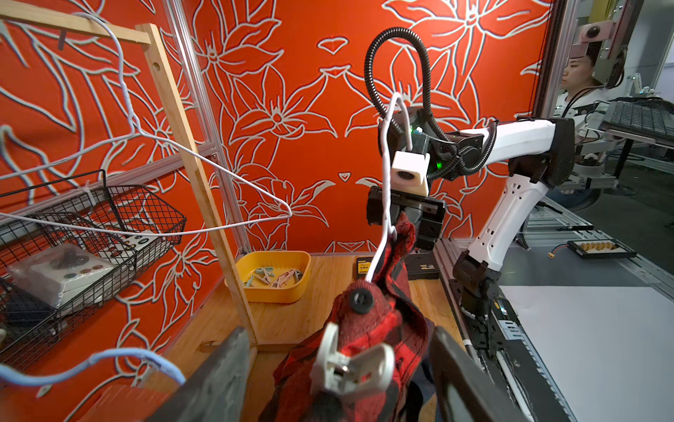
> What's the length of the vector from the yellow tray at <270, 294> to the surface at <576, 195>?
About 1435 mm, straight-line.
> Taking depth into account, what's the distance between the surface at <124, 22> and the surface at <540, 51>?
They're about 1033 mm apart.
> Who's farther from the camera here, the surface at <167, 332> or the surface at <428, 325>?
The surface at <167, 332> is further away.
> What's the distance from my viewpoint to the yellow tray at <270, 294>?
That's 668 mm.
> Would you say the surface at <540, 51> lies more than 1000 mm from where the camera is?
no
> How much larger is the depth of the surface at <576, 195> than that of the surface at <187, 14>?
I'd say 447 mm.
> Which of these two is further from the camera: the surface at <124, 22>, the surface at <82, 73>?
Looks like the surface at <124, 22>.
